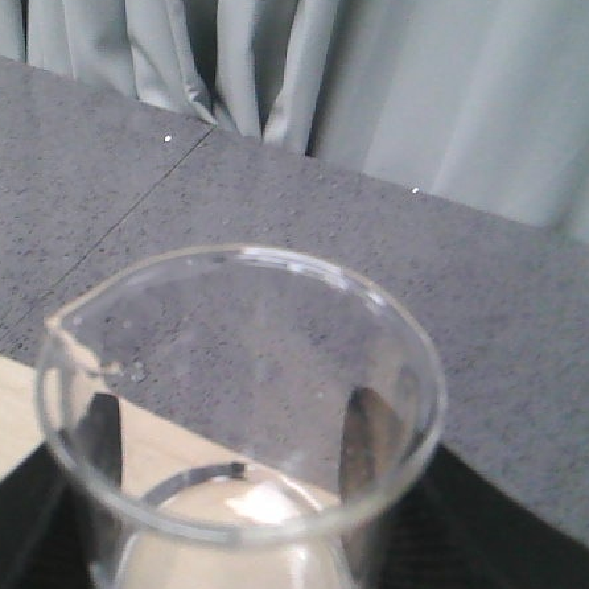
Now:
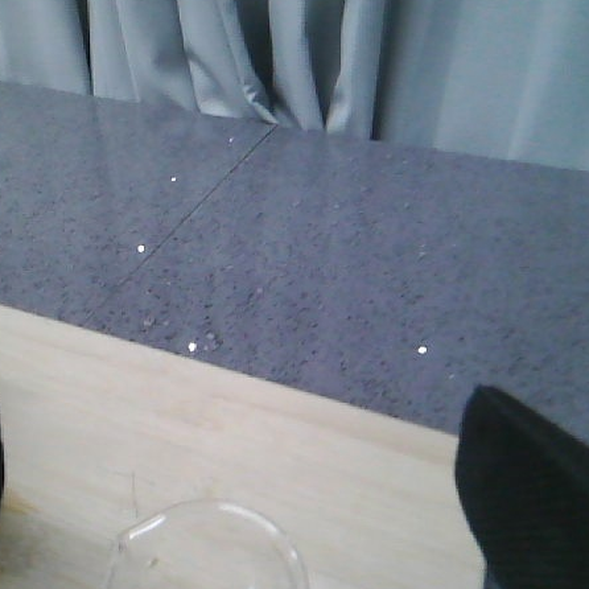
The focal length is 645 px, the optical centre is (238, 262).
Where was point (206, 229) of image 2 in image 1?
[135, 241]
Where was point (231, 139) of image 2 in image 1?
[168, 137]
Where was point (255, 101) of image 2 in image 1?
[196, 100]
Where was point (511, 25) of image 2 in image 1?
[450, 69]
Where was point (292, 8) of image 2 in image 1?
[243, 18]
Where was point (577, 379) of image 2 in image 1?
[462, 438]
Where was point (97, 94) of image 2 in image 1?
[31, 63]
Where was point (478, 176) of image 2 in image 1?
[401, 209]
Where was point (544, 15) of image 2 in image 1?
[481, 66]
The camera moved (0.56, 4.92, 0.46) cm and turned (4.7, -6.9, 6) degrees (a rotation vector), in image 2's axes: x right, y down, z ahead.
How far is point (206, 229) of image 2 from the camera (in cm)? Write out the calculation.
Match in image 1: (135, 241)
Lens distortion: small
Corrected for the turn = (135, 241) rotated by (-4.7, 6.9, -6) degrees = (214, 301)
Disparity in y = 301 - 229 = 72 px
Pixels from centre = 301 - 262 = 39 px
Depth = (focal length * move down - pixels from centre * move ahead) / disparity = (645 * 4.92 - 39 * 0.46) / 72 = (3173.4 - 17.94) / 72 = 3155.46 / 72 = 43.8 cm
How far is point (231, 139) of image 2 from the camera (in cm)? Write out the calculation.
Match in image 1: (168, 137)
Lens distortion: small
Corrected for the turn = (168, 137) rotated by (-4.7, 6.9, -6) degrees = (237, 196)
Disparity in y = 196 - 139 = 57 px
Pixels from centre = 196 - 262 = -66 px
Depth = (focal length * move down - pixels from centre * move ahead) / disparity = (645 * 4.92 - (-66) * 0.46) / 57 = (3173.4 - (-30.36)) / 57 = 3203.76 / 57 = 56.2 cm
